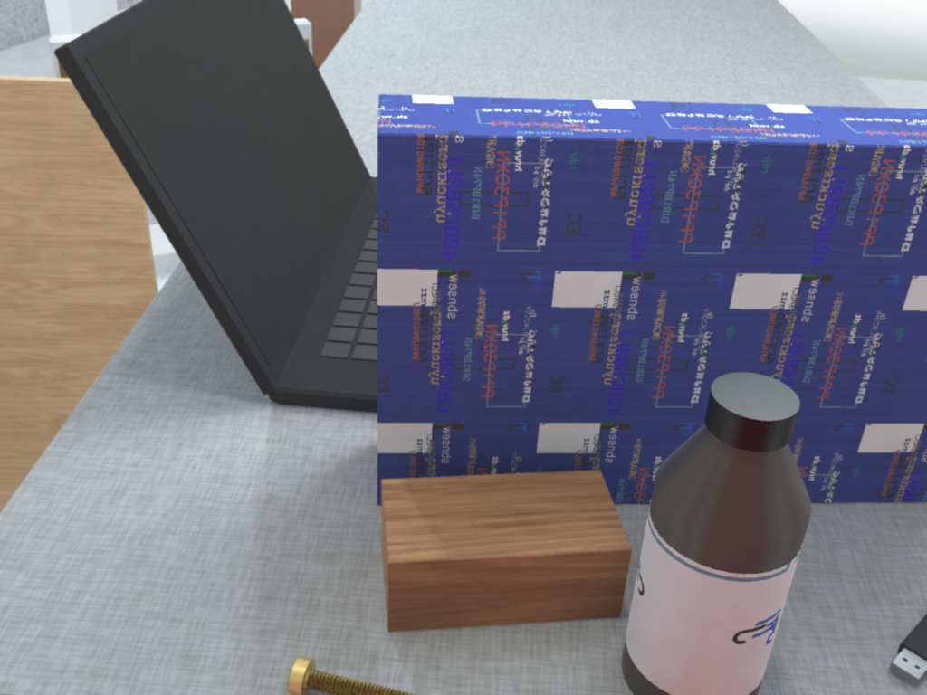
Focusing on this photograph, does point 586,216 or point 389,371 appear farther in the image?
point 389,371

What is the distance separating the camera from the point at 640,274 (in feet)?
1.415

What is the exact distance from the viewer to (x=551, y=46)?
4.311 feet

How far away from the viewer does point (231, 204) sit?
575mm

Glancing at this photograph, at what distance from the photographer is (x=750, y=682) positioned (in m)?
0.378

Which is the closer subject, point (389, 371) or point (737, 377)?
point (737, 377)

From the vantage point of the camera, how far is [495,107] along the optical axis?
1.404 ft

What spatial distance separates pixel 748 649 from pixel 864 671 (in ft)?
0.279

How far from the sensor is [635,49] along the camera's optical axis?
1.322m

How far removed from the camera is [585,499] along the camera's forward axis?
438 millimetres

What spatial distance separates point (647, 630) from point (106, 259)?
1076 millimetres

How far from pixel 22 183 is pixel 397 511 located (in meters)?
0.995

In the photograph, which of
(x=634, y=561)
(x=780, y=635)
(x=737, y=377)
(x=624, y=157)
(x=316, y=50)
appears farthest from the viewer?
(x=316, y=50)

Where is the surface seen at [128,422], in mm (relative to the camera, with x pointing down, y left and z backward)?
(41, 186, -542)

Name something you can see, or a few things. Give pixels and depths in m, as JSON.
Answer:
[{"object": "block", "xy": [501, 549], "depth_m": 0.408}]

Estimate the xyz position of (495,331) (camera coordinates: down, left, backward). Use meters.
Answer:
(-0.007, -0.015, -0.442)

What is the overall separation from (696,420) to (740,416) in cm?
15.0

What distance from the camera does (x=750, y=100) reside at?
1.136 meters
